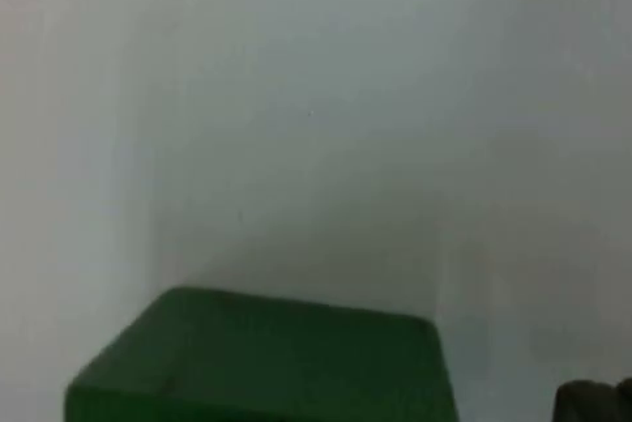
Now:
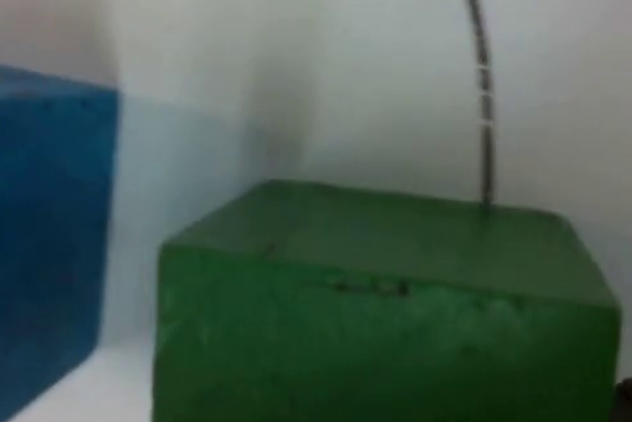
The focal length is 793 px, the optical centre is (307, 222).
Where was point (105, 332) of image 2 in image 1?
out of view
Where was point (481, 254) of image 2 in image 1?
moved
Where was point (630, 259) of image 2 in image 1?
[4, 373]
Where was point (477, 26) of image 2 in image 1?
out of view
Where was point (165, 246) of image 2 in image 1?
moved
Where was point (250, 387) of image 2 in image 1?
out of view
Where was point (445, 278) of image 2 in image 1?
moved
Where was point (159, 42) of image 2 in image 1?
out of view
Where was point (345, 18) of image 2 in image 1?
out of view
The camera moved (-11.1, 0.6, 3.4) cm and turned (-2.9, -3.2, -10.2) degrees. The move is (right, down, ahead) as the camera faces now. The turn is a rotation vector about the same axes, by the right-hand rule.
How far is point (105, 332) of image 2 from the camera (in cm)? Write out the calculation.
Match in image 1: out of view, so can't triangulate
Depth ≈ 15.9 cm
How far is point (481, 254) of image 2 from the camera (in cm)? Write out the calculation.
Match in image 1: it moved, so can't triangulate
Depth ≈ 10.6 cm
